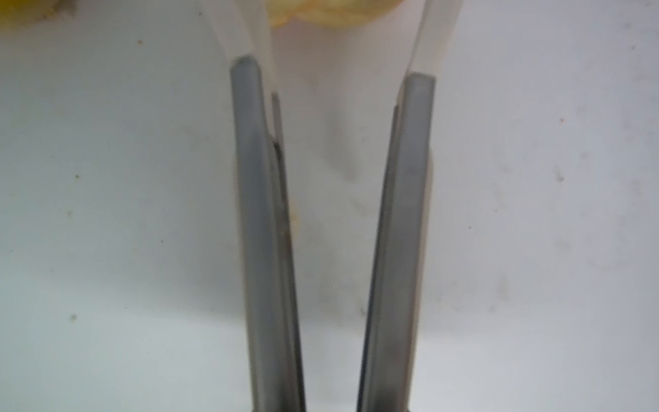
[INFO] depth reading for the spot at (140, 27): 12.3 cm.
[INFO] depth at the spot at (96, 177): 12.5 cm.
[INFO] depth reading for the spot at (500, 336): 12.4 cm.
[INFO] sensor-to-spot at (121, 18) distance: 12.3 cm.
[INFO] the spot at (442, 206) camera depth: 12.3 cm.
